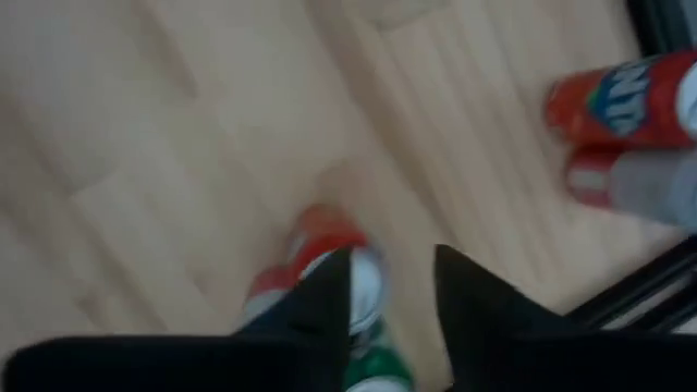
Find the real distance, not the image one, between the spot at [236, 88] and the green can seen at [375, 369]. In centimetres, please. 24.1 centimetres.
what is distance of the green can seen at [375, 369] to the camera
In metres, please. 0.226 metres.
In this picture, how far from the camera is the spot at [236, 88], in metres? 0.295 metres.
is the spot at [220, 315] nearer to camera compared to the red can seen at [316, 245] No.
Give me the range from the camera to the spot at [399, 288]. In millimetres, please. 348 millimetres.
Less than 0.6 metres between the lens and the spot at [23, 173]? Yes.
